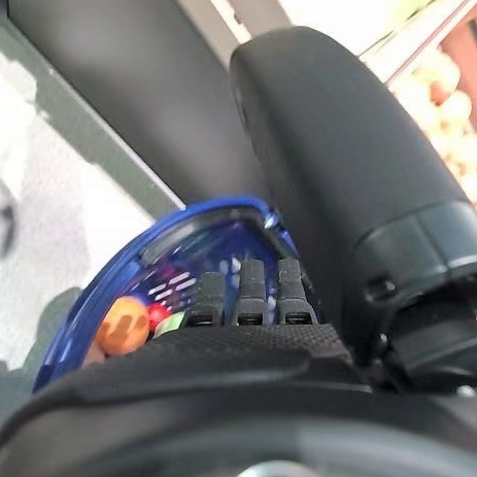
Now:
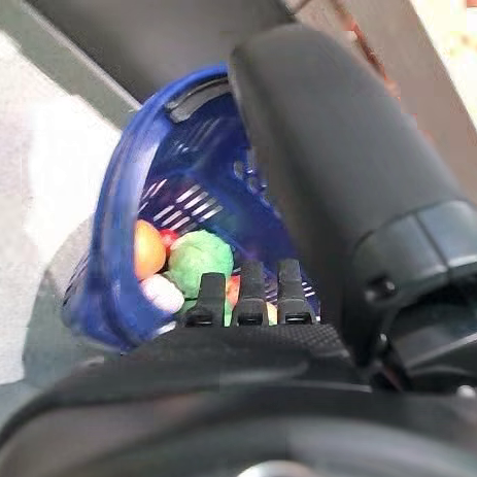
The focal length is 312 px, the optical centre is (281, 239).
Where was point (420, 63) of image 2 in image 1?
hidden
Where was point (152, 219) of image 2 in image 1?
[147, 294]
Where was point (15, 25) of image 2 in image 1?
[62, 111]
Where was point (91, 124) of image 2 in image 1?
[112, 198]
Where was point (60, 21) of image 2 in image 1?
[100, 109]
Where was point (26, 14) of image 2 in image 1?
[73, 101]
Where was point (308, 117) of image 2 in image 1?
on the gripper
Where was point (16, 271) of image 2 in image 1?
[17, 335]
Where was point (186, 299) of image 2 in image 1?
hidden
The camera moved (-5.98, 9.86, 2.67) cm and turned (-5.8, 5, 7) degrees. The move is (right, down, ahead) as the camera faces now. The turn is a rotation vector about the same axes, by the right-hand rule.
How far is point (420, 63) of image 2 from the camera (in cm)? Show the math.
Match in image 1: hidden, so can't triangulate
Depth by eye: about 32.0 cm
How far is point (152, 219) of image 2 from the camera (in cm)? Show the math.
Match in image 1: (147, 294)
Lens distortion: small
Without the rotation = (147, 294) rotated by (5.8, -5, -7) degrees = (122, 281)
Parallax in y = 281 - 219 = 62 px
Pixels from centre = 281 - 239 = 42 px
Depth = (focal length * move down - pixels from centre * move ahead) / parallax = (312 * 9.86 - 42 * 2.67) / 62 = (3076.32 - 112.14) / 62 = 2964.18 / 62 = 47.8 cm
